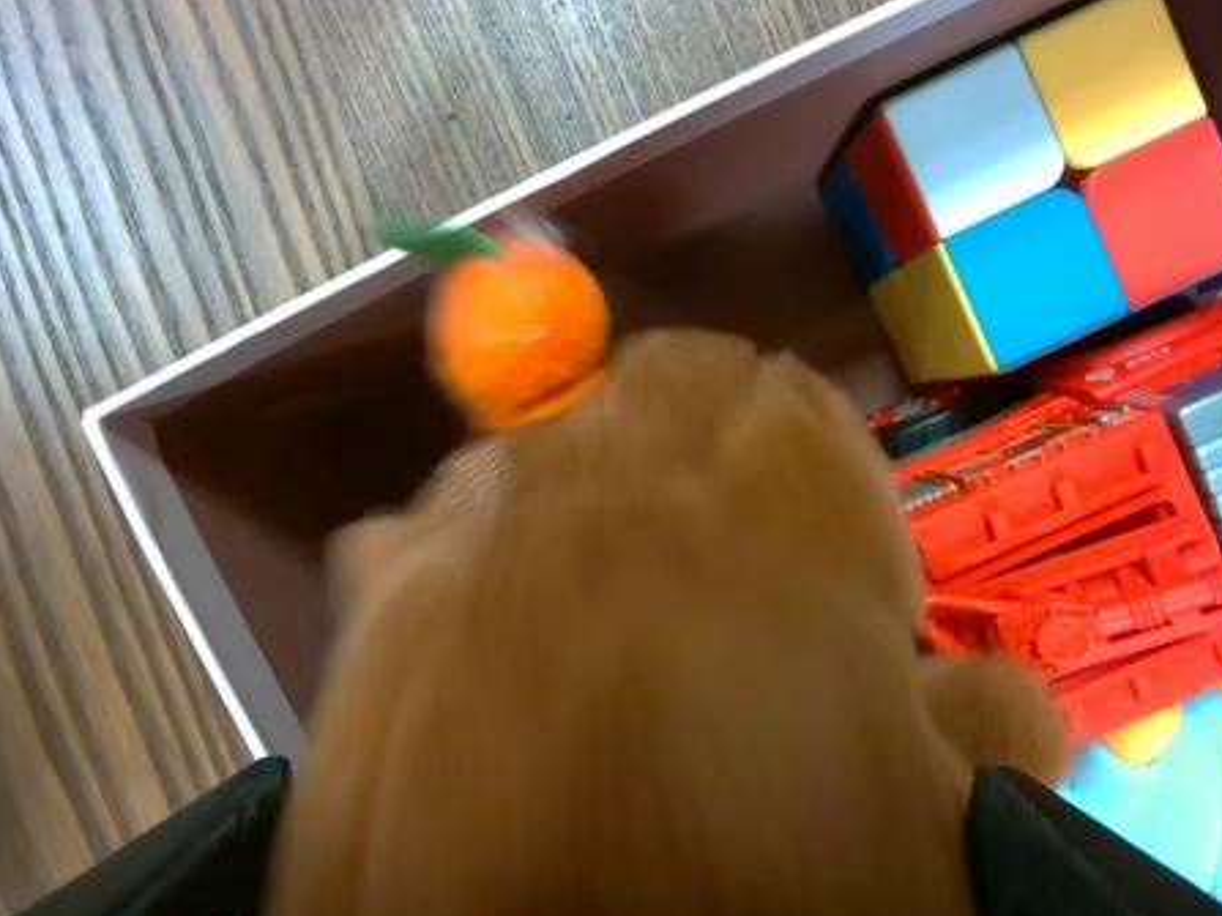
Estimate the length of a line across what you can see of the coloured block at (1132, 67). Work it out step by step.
Actual size: about 2.4 cm
Edge pixels: (1046, 104), (1179, 48)
Size in pixels = sqrt((1179 - 1046)^2 + (104 - 48)^2) = 144 px
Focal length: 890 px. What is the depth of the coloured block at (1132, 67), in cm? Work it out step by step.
Distance from the camera = focal length * actual size / size in pixels = 890 * 2.4 / 144 = 14.8 cm
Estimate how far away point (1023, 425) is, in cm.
15.0
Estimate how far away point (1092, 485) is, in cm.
13.2
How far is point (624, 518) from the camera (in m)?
0.098
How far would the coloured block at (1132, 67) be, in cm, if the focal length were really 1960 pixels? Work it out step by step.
Distance from the camera = focal length * actual size / size in pixels = 1960 * 2.4 / 144 = 32.7 cm
